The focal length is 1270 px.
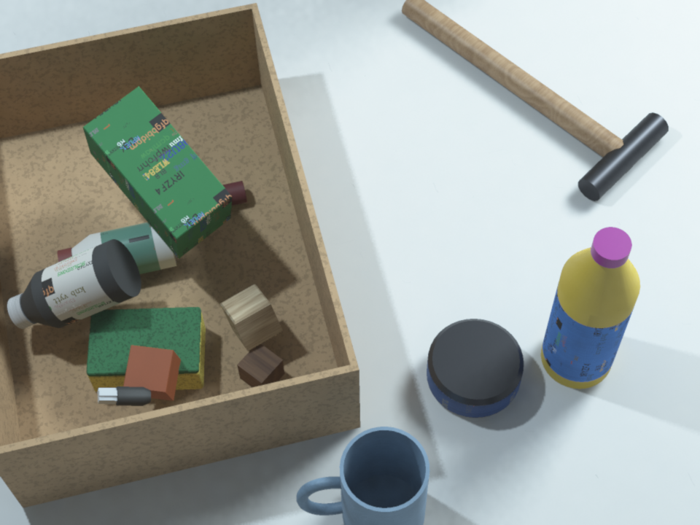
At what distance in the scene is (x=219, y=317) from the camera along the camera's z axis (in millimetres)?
1181

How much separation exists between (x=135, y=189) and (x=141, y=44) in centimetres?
18.7

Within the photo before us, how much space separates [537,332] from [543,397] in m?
0.065

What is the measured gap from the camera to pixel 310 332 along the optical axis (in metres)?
1.172

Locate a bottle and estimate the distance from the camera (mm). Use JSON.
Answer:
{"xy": [77, 287], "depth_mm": 1099}

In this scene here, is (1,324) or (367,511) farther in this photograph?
(1,324)

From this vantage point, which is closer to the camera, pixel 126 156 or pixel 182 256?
pixel 126 156

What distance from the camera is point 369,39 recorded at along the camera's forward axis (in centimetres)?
134.8

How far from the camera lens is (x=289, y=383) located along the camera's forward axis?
1019 mm

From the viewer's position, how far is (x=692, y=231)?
1224mm

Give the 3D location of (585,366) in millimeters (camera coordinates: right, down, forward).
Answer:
(204, 90, 1102)

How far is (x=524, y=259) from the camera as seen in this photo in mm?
1211

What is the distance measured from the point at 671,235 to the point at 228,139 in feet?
1.464

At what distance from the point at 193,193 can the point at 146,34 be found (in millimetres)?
196

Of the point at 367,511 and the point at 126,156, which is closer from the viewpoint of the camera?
the point at 367,511

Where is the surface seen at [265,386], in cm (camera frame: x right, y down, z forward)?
(-6.7, 9.9, 101.8)

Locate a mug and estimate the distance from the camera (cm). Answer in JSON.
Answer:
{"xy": [375, 480], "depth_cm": 109.8}

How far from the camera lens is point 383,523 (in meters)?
1.004

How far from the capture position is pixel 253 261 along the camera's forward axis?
1211 mm
